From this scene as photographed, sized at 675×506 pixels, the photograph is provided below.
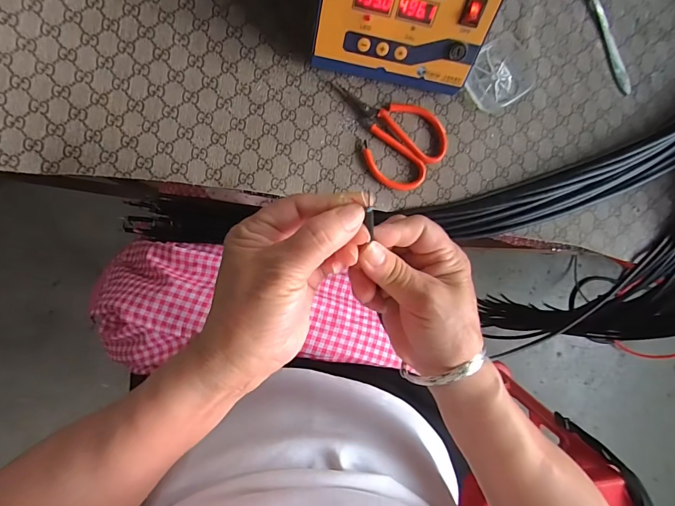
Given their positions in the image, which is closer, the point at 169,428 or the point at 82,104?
the point at 169,428

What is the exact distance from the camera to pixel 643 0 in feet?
1.23

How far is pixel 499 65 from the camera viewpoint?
0.36 m

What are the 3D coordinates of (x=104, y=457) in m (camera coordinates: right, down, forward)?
(-0.120, 0.105, 0.197)

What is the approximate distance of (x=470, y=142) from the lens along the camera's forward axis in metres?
0.36

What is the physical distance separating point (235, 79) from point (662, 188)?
1.372ft

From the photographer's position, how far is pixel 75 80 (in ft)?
1.01

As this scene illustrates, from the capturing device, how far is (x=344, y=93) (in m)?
0.34

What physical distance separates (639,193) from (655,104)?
8.9cm

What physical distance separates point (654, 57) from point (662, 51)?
1.0 centimetres

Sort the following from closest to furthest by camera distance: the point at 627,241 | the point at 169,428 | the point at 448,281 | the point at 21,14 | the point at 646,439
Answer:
the point at 169,428, the point at 448,281, the point at 21,14, the point at 627,241, the point at 646,439

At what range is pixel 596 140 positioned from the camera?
0.37 metres

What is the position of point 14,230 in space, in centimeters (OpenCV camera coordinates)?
(-75.9, -5.3, 90.2)

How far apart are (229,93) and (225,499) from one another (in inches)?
12.07

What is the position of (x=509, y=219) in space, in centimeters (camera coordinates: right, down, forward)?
(16.0, -3.1, 35.9)

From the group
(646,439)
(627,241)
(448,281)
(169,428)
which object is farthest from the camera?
(646,439)

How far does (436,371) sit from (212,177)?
23.6 cm

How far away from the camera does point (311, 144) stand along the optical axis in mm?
344

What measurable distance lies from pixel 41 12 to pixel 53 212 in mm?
781

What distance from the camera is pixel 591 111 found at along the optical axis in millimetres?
374

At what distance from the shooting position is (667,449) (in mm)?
885

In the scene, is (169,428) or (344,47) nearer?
(169,428)

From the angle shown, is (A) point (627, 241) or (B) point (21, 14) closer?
(B) point (21, 14)
